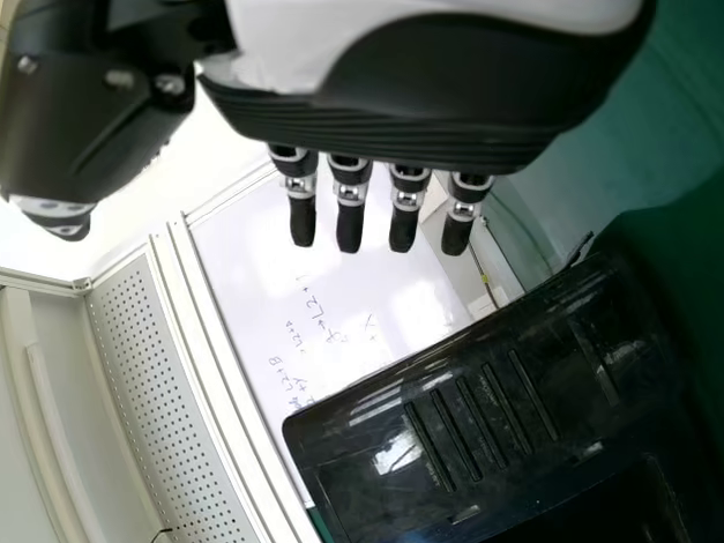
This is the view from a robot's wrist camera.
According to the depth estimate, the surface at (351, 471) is 270 mm from the camera.
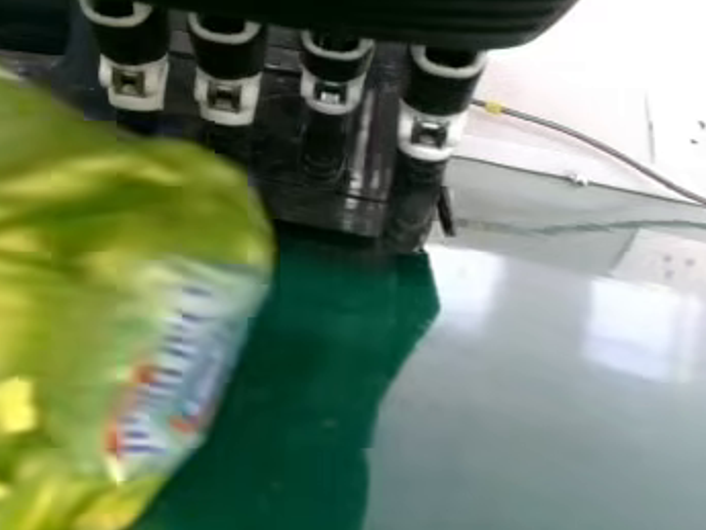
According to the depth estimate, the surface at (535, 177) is 681 mm from the camera.
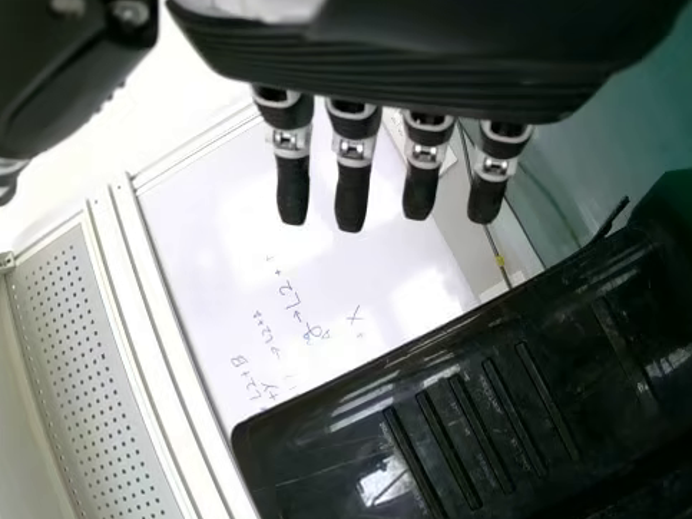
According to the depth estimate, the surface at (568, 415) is 244 mm from the camera.
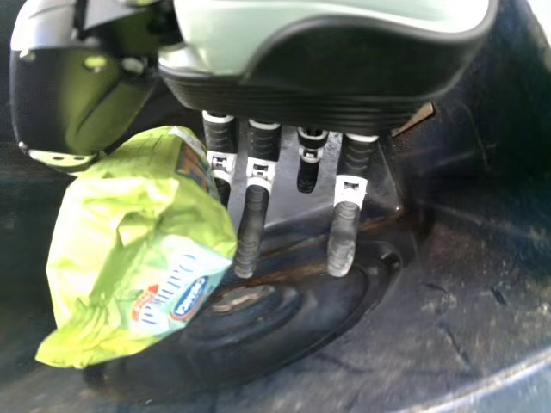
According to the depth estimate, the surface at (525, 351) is 68 mm from the camera.
